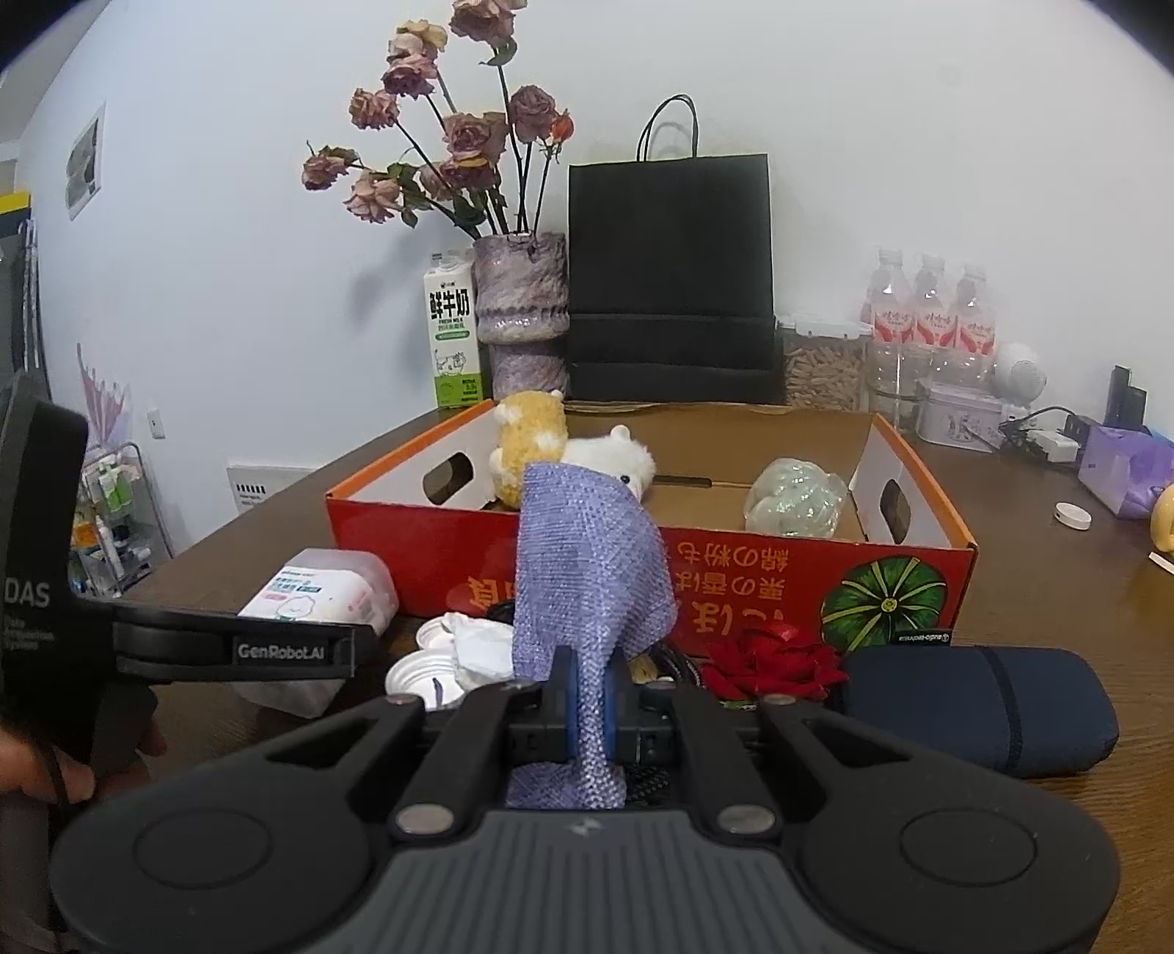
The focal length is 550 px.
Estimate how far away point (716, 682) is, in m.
0.206
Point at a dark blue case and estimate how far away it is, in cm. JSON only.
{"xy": [1017, 710], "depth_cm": 15.9}
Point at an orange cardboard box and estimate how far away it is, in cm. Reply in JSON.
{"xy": [899, 561], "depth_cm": 20.4}
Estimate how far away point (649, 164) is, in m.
0.545
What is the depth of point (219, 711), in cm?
22.7
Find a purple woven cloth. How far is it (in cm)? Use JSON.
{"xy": [593, 568], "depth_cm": 14.0}
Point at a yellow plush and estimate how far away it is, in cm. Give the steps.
Position in the image: (532, 419)
Edge pixels: (495, 449), (563, 449)
Apparent size = 563 - 495 = 68 px
True size: about 5.1 cm
Distance from the camera = focal length * true size / apparent size = 550 * 5.1 / 68 = 41.2 cm
